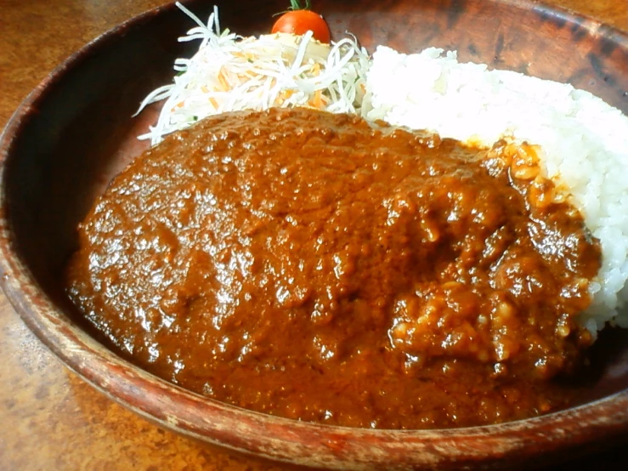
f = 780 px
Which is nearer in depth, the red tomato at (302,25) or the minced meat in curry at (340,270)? The minced meat in curry.
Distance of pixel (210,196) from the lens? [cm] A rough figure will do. 26 centimeters.
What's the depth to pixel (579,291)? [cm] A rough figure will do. 25 centimeters.
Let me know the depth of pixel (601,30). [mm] 323 millimeters.
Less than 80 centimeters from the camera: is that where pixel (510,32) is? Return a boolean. True
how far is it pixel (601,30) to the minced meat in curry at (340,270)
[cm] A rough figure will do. 17 centimeters.
